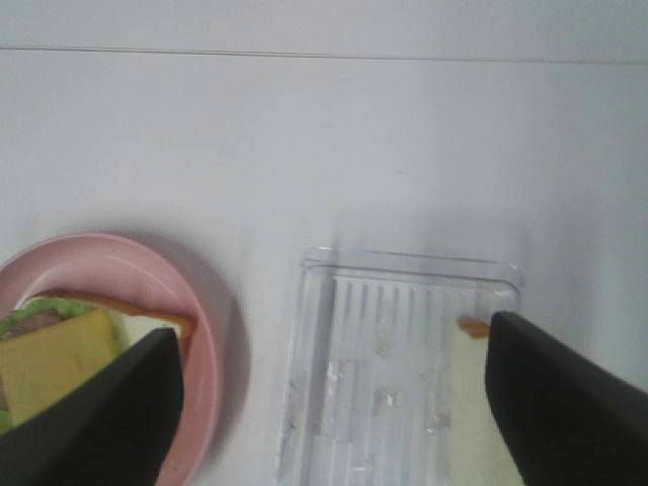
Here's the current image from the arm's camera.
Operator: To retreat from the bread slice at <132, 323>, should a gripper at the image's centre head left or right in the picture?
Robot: right
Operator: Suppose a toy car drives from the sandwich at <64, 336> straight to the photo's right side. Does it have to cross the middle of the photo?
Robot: yes
